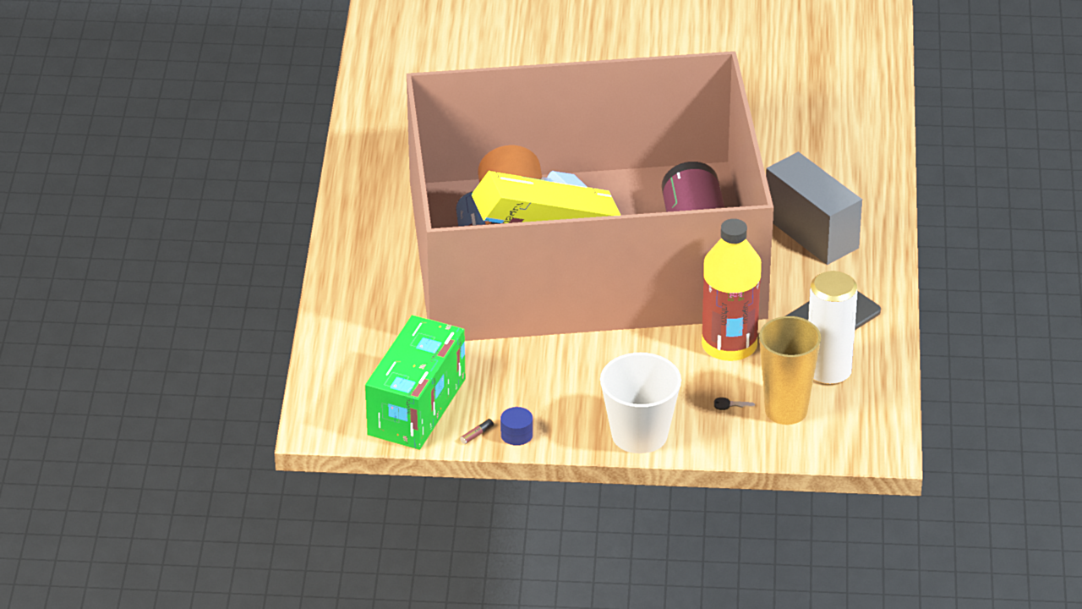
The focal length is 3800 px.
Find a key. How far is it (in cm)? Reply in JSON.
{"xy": [728, 403], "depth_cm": 436.1}
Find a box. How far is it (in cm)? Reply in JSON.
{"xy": [415, 381], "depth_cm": 427.8}
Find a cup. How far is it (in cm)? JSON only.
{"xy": [788, 367], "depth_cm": 426.9}
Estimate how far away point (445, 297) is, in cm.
440.2
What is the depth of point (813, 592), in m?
5.401
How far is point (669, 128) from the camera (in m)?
4.652
